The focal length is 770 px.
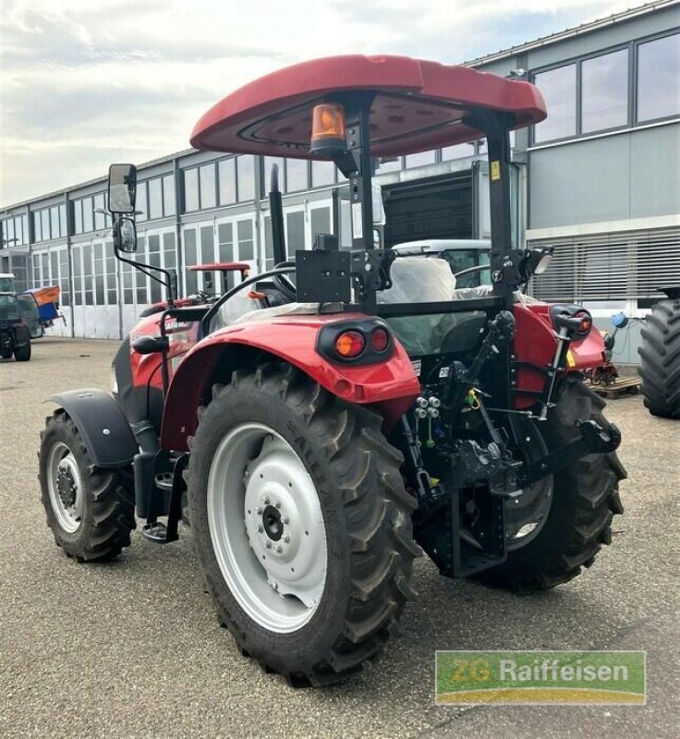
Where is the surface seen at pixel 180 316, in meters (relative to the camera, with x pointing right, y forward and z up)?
(-0.82, 3.97, 0.27)

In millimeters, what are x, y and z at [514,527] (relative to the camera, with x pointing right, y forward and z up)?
(785, 3467, -714)

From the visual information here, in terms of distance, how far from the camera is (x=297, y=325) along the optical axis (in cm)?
273

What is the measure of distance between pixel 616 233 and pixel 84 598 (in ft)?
40.5

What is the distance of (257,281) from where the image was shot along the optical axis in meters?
3.36

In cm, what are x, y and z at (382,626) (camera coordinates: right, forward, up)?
(14, 259, -87)

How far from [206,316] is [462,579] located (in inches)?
71.0

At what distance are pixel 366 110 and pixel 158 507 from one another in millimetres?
2183

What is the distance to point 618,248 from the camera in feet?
45.1

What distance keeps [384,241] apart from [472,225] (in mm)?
11491

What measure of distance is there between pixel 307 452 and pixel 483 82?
1.58m

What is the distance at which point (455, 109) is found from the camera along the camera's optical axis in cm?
328

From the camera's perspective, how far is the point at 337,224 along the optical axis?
15.3 feet

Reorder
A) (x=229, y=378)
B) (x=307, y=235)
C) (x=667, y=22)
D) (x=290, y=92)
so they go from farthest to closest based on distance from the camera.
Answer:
(x=307, y=235) > (x=667, y=22) > (x=229, y=378) > (x=290, y=92)

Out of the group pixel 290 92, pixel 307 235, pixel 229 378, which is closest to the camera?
pixel 290 92

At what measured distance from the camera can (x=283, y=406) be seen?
2.68m

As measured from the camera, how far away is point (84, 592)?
3.73 meters

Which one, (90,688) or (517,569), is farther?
(517,569)

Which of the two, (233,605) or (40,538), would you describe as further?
(40,538)

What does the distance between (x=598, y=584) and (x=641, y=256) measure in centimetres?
1089

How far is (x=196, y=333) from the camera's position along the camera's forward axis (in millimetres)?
3934

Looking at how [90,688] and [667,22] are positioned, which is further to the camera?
[667,22]

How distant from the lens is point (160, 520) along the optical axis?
16.0 feet
